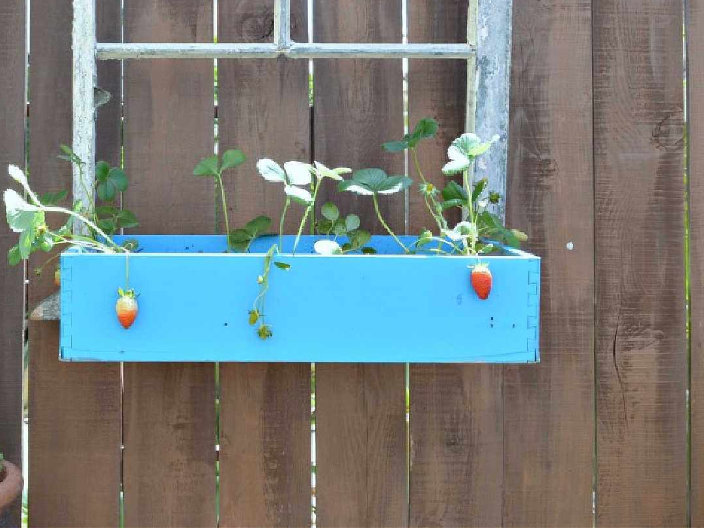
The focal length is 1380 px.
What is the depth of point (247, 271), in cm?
172.4
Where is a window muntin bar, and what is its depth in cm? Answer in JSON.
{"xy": [283, 51], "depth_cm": 196.0}
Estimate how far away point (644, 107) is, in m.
2.080
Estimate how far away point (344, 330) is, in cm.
172.8
